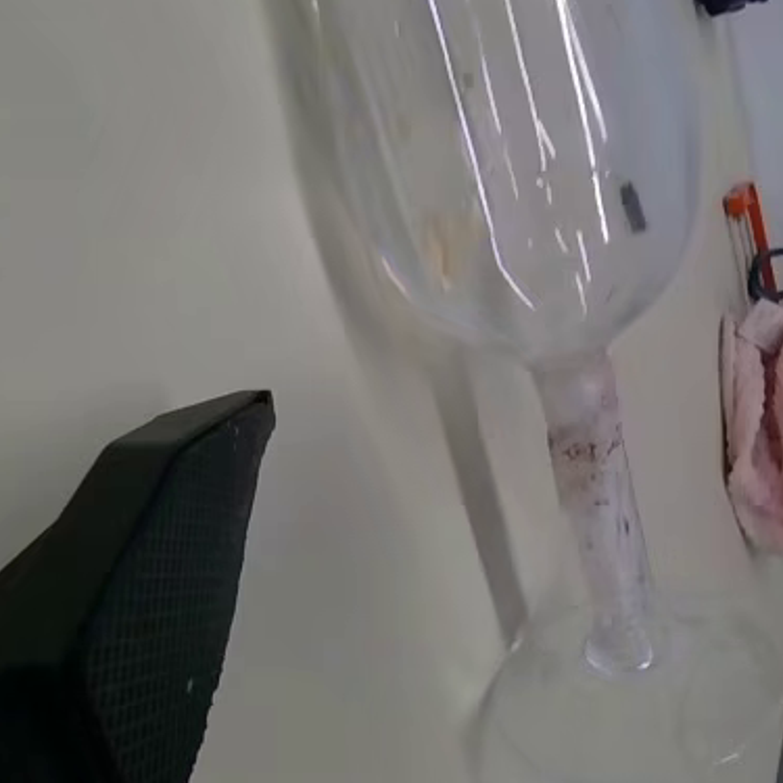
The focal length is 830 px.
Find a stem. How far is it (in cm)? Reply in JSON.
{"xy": [591, 472], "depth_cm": 16.7}
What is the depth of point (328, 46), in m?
0.150
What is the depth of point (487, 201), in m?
0.140
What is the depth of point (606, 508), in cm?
16.8
